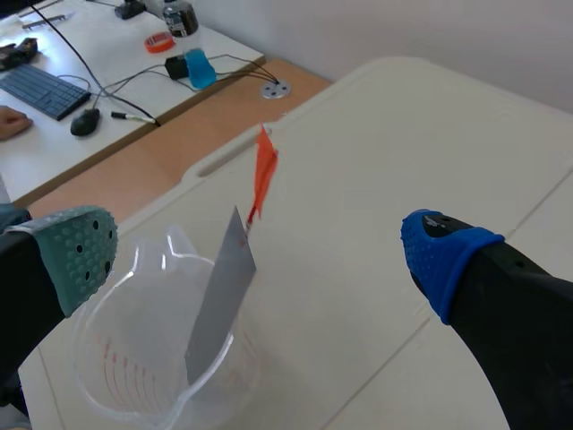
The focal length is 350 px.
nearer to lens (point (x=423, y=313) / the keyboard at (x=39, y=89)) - point (x=423, y=313)
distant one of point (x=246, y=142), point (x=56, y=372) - point (x=246, y=142)
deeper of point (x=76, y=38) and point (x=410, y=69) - point (x=76, y=38)
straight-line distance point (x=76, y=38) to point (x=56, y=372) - 130.3 cm
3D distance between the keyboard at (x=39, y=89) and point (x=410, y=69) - 103.7 cm
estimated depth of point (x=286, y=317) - 27.3 cm
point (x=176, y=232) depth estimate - 33.7 cm
